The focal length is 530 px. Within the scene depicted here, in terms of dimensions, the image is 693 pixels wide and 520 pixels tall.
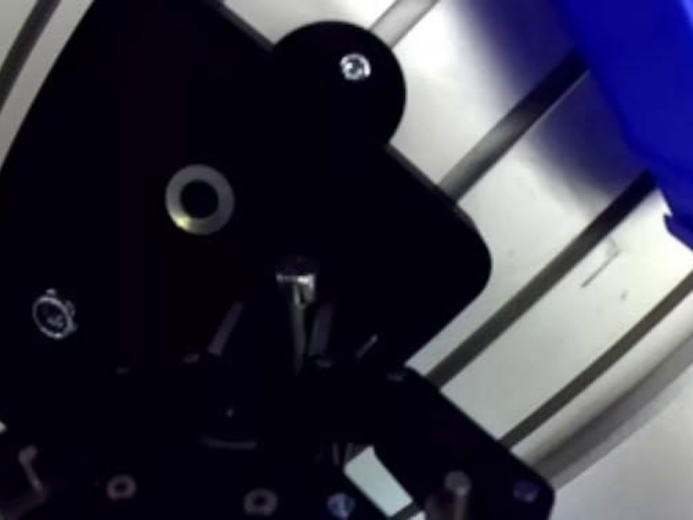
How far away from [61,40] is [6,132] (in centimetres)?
4.2

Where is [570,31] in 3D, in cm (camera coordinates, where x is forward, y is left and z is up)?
(14.3, -6.9, 7.2)

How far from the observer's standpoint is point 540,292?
0.187 meters

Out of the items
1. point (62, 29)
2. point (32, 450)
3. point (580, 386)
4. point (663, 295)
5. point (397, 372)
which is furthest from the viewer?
point (580, 386)

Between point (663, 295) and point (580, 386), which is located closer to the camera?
point (663, 295)

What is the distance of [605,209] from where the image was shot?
0.174 metres

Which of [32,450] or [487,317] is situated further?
[487,317]

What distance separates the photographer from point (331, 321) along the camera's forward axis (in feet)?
0.589

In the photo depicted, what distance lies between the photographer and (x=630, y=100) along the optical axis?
0.130 meters

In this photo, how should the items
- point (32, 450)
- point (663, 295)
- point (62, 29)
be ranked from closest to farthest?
point (32, 450) < point (62, 29) < point (663, 295)

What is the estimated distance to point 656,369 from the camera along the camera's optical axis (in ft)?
0.650

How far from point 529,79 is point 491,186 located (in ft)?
0.123

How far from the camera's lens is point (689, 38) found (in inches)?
3.14

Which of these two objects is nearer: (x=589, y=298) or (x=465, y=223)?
(x=465, y=223)

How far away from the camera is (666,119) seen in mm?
114

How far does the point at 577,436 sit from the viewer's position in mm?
212

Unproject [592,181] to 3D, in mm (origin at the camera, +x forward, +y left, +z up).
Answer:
(166, -84, 27)

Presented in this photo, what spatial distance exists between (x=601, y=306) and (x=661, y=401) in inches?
2.27

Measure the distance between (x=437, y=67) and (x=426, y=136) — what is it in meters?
0.022

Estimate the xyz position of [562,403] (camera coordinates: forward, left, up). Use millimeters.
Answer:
(207, -92, -61)

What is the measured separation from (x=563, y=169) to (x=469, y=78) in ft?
0.145

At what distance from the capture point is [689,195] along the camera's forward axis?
0.127 meters
